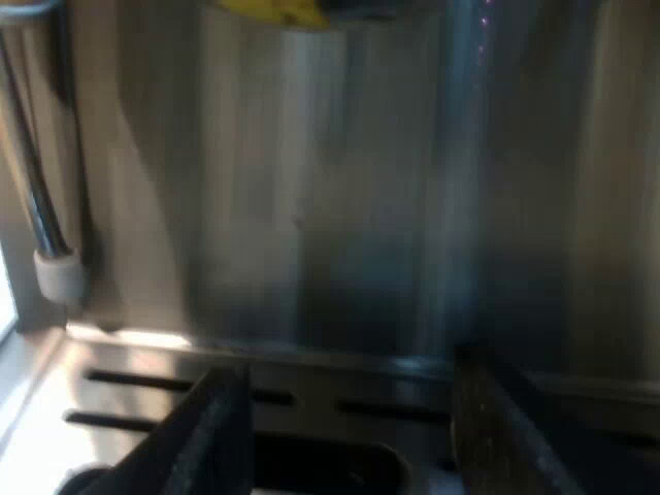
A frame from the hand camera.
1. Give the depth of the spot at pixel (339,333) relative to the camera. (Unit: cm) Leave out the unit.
20.6
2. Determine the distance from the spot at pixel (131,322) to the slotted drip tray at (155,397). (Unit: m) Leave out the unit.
0.031
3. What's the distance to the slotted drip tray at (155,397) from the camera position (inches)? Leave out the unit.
7.6
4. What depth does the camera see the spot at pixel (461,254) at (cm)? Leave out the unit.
18.4
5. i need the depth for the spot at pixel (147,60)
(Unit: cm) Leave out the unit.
16.0
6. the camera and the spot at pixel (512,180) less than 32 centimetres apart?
yep
